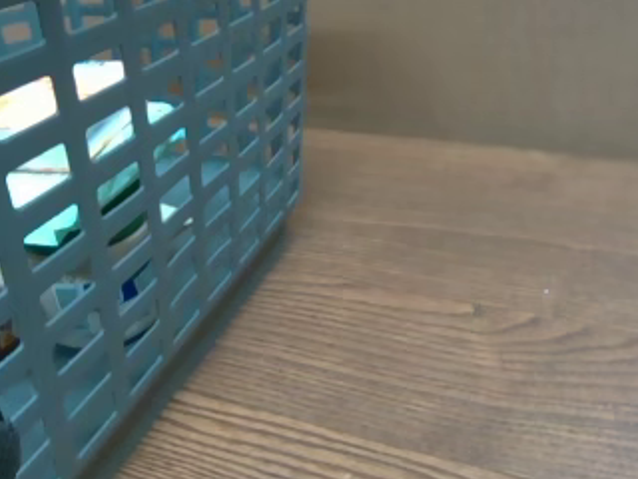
Operator: What's the range from the camera to the spot at (541, 420) in inches?
Robot: 13.3 inches
Operator: Camera distance of the spot at (186, 84) in inches?
Robot: 11.6 inches
Operator: Estimate depth: the spot at (90, 304). Give it in inches.
Robot: 10.4 inches
Operator: Find the difference in distance from the camera, the spot at (391, 332) versus the spot at (555, 468). Give it in inches.
Robot: 3.8 inches
